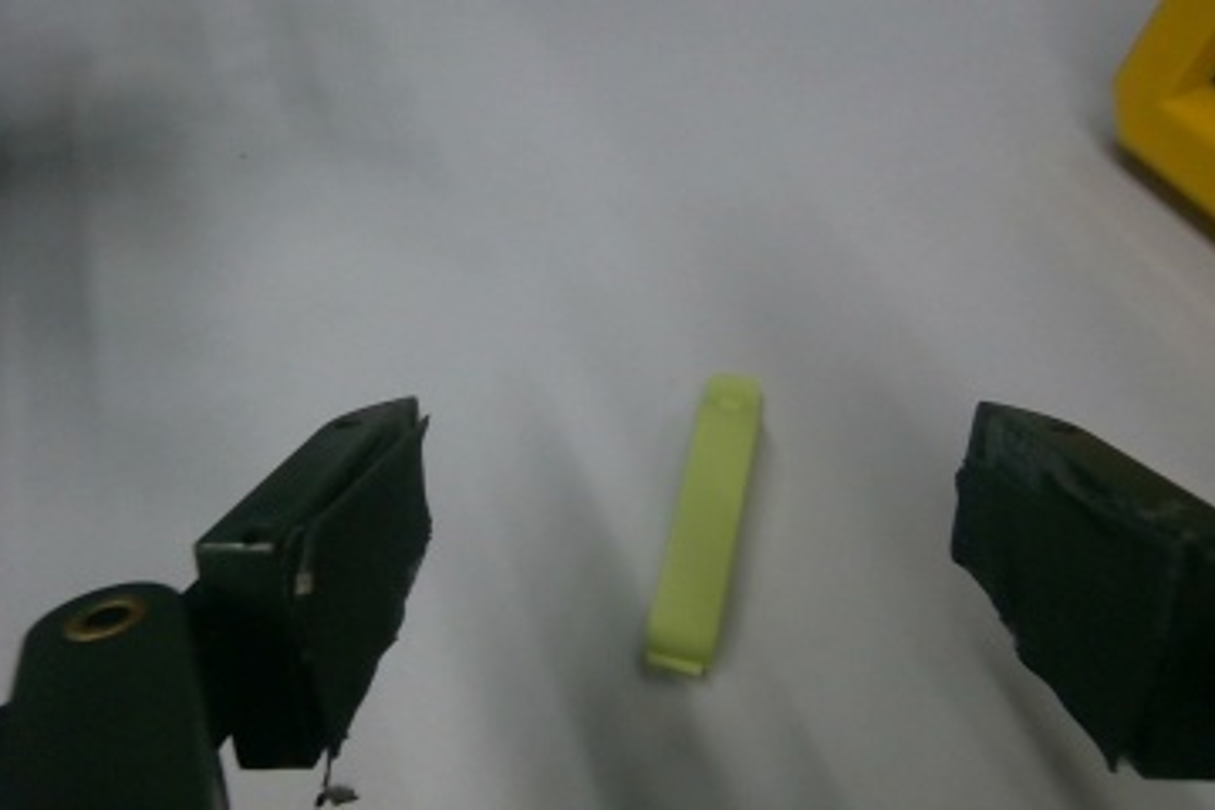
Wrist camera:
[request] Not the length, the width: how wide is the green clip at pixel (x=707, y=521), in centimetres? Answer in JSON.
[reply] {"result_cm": 1.4}
